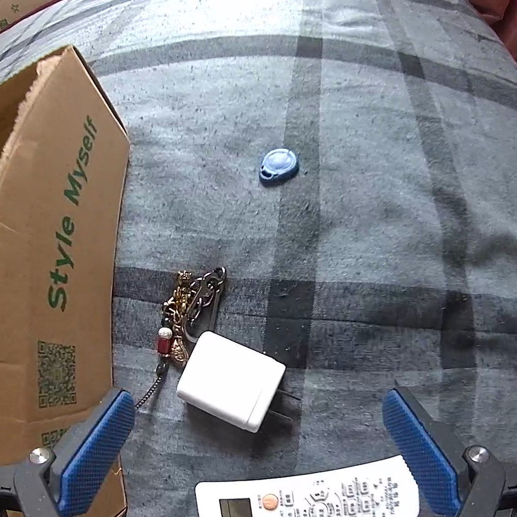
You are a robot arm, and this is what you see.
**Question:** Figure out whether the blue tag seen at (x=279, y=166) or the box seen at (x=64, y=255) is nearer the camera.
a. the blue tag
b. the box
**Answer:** b

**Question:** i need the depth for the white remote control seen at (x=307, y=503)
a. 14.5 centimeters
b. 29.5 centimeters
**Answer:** a

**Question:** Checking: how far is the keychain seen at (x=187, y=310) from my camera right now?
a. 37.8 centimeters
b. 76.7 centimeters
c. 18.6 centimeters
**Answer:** c

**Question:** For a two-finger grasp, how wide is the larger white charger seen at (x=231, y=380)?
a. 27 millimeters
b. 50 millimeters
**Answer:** b

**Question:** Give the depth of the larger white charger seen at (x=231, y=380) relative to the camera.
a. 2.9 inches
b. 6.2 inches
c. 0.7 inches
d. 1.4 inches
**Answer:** b

